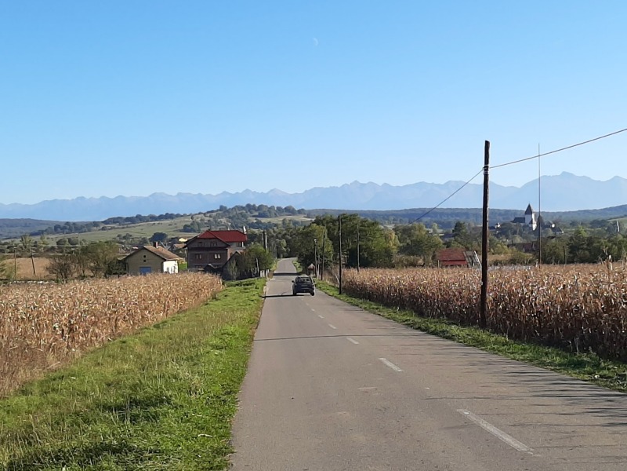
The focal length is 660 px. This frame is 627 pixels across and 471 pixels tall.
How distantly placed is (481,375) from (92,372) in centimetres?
883

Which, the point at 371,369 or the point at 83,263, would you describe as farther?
the point at 83,263

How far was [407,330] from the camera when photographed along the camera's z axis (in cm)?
2331

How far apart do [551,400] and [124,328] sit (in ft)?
64.3

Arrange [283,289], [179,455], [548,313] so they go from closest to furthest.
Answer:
[179,455] < [548,313] < [283,289]

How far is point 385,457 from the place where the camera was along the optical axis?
6848 millimetres

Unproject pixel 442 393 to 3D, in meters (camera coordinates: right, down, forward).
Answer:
(2.01, 2.47, 10.34)

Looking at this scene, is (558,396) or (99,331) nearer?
(558,396)

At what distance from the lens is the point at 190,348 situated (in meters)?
17.6

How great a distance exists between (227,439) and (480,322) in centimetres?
1610

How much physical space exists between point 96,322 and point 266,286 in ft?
177

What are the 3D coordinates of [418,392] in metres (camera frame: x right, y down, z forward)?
(1.67, 2.48, 10.47)

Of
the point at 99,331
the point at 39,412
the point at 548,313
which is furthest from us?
the point at 99,331

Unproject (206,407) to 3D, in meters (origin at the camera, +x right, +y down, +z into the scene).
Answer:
(-1.58, 2.55, 9.80)

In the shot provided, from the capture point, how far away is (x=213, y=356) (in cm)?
1541

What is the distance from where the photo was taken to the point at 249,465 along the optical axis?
268 inches

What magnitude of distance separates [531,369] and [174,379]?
689 cm

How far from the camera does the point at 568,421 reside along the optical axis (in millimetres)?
8086

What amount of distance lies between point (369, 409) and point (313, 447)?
212 centimetres

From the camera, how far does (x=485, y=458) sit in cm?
661

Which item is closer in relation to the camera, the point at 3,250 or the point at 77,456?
the point at 77,456

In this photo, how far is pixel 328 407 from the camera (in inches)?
380

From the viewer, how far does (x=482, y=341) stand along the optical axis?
18562 millimetres
